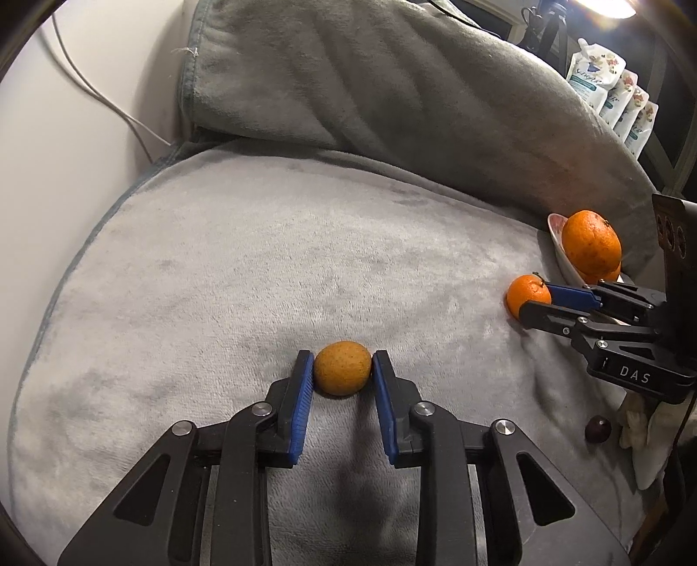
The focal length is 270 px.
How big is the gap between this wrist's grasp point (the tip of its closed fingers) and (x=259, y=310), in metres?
0.050

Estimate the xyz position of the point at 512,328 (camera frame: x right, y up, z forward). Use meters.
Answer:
(0.121, -0.028, 0.164)

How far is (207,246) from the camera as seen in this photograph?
0.153m

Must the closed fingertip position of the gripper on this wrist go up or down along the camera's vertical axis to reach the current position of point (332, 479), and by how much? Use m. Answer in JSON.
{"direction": "down", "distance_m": 0.043}

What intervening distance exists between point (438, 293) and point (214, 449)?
0.505 ft

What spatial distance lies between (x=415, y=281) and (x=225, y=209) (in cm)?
14.3

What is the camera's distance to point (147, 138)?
0.572 feet

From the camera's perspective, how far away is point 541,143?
0.635ft

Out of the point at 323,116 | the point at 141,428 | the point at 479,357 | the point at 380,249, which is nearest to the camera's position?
the point at 141,428

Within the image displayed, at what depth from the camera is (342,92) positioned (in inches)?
7.92

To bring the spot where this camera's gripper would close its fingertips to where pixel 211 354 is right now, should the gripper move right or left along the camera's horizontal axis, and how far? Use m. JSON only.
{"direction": "left", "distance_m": 0.062}

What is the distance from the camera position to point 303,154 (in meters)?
0.247

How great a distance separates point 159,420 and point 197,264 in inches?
3.62

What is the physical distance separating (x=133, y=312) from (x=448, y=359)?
17.8 centimetres

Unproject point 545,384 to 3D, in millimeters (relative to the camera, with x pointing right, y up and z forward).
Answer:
(140, -66, 139)

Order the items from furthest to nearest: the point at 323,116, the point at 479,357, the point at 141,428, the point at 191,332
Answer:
the point at 323,116, the point at 479,357, the point at 191,332, the point at 141,428

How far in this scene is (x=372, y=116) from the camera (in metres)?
0.218

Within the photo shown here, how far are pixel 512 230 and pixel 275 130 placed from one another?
10.80 inches

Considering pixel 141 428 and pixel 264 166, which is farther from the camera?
pixel 264 166

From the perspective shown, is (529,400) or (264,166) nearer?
(529,400)

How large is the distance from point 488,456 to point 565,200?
0.345m

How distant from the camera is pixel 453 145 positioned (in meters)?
0.226

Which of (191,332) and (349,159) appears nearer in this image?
(191,332)

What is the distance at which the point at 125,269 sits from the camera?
128 mm

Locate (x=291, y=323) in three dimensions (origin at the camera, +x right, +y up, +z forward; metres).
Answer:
(-0.027, -0.017, 0.134)

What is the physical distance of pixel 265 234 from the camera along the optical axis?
0.169 metres

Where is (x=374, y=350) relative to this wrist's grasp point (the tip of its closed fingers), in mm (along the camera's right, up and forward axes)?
(16, 4, 4)
